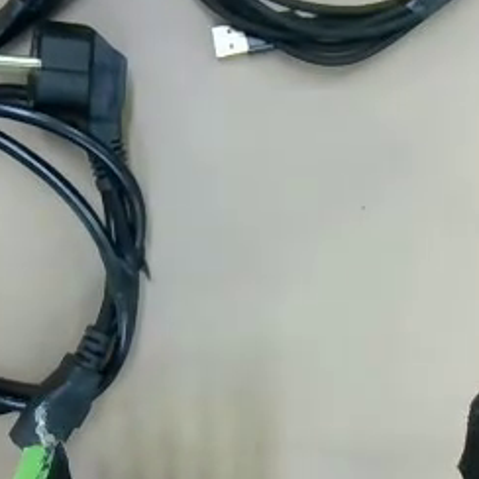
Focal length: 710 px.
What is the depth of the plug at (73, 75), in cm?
27.0
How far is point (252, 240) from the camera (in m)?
0.292
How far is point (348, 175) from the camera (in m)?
0.280
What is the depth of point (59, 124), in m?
0.259
